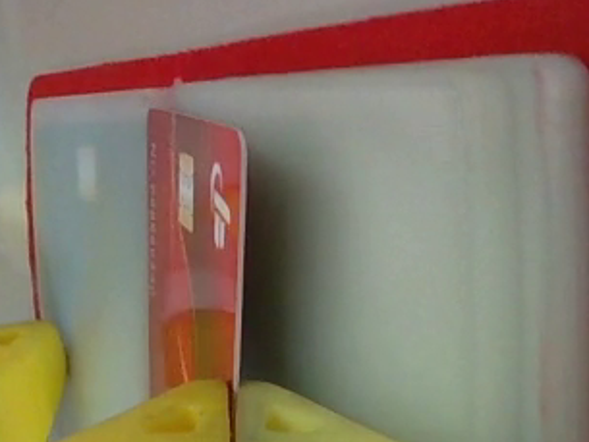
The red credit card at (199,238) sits 11.4 centimetres from the camera.
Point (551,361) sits 7.6 centimetres from the camera.
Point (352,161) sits 9.5 centimetres from the camera.
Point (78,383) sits 16.7 centimetres from the camera.
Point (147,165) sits 13.5 centimetres from the camera.
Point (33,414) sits 15.3 centimetres from the camera.
